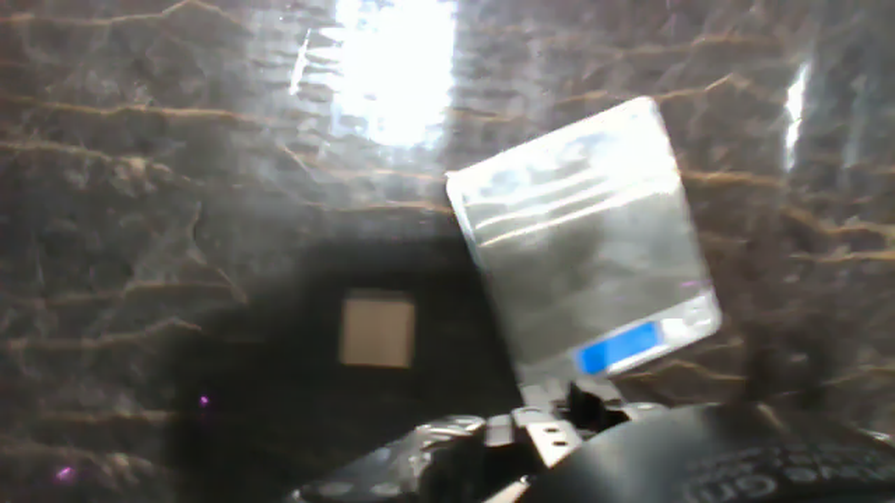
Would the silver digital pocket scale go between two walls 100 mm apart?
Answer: No
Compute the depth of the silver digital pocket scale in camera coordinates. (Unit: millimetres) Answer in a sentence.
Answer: The silver digital pocket scale sits about 374 mm away.
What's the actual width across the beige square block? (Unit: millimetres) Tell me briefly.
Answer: 42 mm or so.
